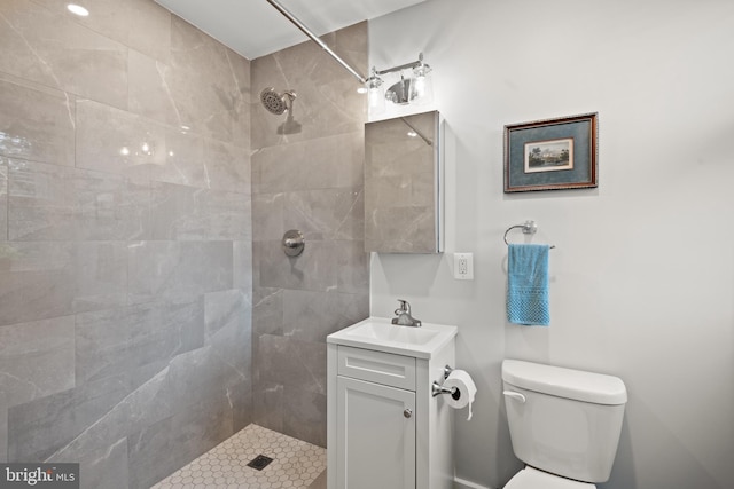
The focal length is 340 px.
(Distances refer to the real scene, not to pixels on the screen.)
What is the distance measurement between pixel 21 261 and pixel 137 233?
46 cm

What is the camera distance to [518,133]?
1.60m

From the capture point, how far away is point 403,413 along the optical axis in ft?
4.65

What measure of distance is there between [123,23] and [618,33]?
2.30 meters

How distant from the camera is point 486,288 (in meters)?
1.68

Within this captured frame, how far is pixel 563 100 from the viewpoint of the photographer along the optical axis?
153 centimetres

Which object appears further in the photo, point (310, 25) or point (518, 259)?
point (310, 25)

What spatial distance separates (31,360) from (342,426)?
1.32 m

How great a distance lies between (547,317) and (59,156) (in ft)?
7.36

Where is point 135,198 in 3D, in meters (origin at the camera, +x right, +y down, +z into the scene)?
(-1.19, -0.24, 1.74)

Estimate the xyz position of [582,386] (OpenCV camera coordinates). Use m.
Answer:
(0.85, 0.56, 1.34)

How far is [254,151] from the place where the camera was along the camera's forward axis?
2.41 m

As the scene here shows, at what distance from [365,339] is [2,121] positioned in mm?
1683

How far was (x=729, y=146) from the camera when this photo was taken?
129 centimetres

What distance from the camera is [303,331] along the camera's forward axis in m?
2.21

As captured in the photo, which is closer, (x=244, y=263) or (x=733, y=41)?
(x=733, y=41)

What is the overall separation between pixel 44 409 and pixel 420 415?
5.15ft

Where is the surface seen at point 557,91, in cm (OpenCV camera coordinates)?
(87, -70, 154)

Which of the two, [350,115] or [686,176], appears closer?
[686,176]

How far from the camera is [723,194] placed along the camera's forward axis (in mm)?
1293

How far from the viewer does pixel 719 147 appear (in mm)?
1298
